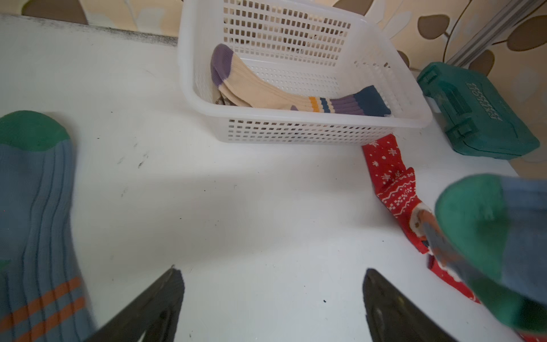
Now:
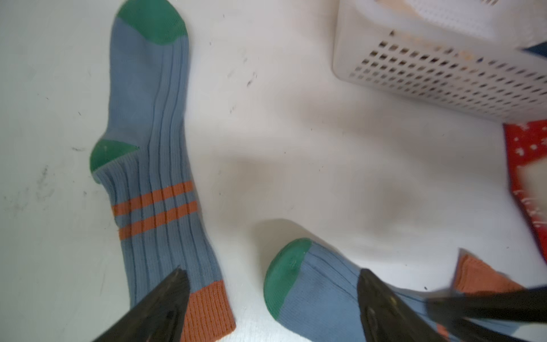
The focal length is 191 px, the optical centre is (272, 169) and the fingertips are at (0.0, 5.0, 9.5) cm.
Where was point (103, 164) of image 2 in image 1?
out of view
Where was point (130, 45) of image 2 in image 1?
[1, 160]
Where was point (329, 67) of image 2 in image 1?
[213, 136]
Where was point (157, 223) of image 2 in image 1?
[33, 337]
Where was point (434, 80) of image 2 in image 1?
[289, 133]
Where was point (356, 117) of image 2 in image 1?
[242, 170]
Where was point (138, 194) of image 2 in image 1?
[8, 313]
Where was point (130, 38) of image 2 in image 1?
[5, 155]
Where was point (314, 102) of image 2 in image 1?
[204, 166]
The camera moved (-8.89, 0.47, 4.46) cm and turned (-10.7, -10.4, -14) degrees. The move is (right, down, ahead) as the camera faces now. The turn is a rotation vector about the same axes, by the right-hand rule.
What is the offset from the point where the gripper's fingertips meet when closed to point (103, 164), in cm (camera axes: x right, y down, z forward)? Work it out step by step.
In image 1: out of view, so can't triangulate
Estimated depth ≈ 17.3 cm
Right of the camera = (x − centre x) × depth / focal length = (103 − 272) × 17.3 / 191 = -15.3 cm
Down from the camera = (y − centre y) × depth / focal length = (164 − 169) × 17.3 / 191 = -0.5 cm
Offset = (right, down, depth) − fingertips = (-15.3, -0.5, 17.3) − (0.0, 5.0, 9.5) = (-15.3, -5.5, 7.8) cm
Would the fingertips close on that exact spot? no
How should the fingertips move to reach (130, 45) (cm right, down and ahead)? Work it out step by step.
In image 1: (1, 160)
Lens distortion: small
Corrected for the turn = (1, 160) rotated by (10.7, 10.4, 14) degrees = (86, 77)
Parallax in x = 86 − 130 = -44 px
Pixels from centre = 86 − 272 = -186 px
Depth = (focal length × move right − pixels from centre × move ahead) / parallax = (191 × (-8.89) − (-186) × 4.46) / (-44) = (-1697.99 − (-829.56)) / (-44) = -868.43 / (-44) = 19.7 cm
Right of the camera ≈ -14.7 cm
Down from the camera ≈ -12.0 cm
Offset = (right, down, depth) − fingertips = (-14.7, -12.0, 19.7) − (0.0, 5.0, 9.5) = (-14.7, -17.0, 10.2) cm
Would the fingertips close on that exact spot? no
